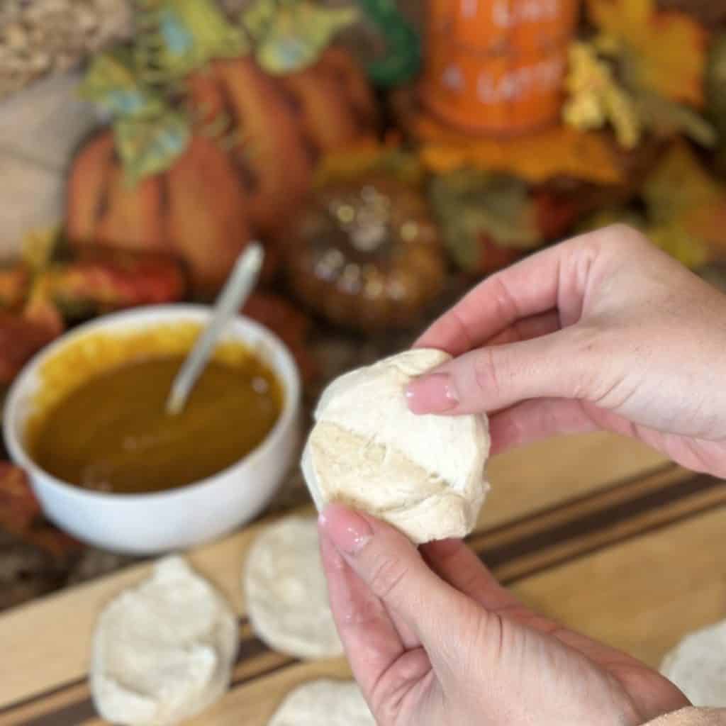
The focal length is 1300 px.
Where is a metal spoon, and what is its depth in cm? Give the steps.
Pixel: (217, 325)
Edge pixels: (168, 413), (261, 244)
Size in the image = sqrt((261 - 168)^2 + (413 - 244)^2) = 193 px
Real size ≈ 9.3 cm
Distance from the camera = focal length * real size / size in the image = 1300 * 9.3 / 193 = 62.6 cm
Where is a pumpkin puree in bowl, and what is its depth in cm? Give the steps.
Pixel: (132, 417)
Edge pixels: (28, 424), (281, 398)
Size in the image = sqrt((281 - 28)^2 + (424 - 398)^2) = 254 px
Real size ≈ 12.2 cm
Distance from the camera = focal length * real size / size in the image = 1300 * 12.2 / 254 = 62.4 cm
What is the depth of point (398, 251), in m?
0.668
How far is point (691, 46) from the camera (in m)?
0.718
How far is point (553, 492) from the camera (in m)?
0.628
